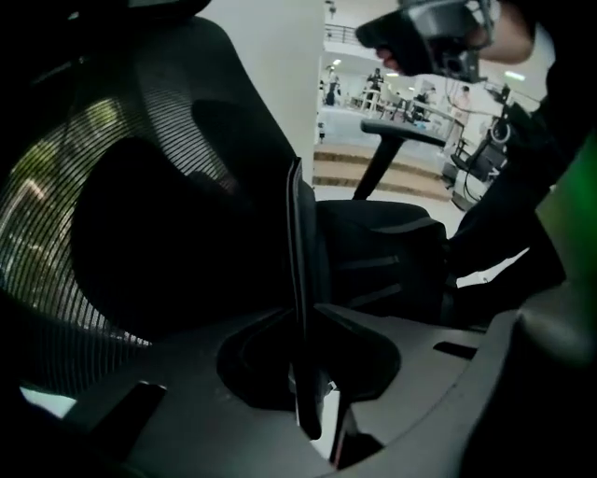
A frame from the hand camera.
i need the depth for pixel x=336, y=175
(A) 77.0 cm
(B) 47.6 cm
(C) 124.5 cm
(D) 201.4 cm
C
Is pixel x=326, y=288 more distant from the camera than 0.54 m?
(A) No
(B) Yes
A
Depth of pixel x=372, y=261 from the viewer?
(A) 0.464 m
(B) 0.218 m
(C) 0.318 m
C
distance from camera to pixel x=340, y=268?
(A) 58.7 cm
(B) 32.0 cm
B
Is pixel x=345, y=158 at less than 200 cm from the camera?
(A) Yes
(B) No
A
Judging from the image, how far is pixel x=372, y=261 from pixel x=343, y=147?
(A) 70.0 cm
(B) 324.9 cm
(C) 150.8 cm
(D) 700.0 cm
C
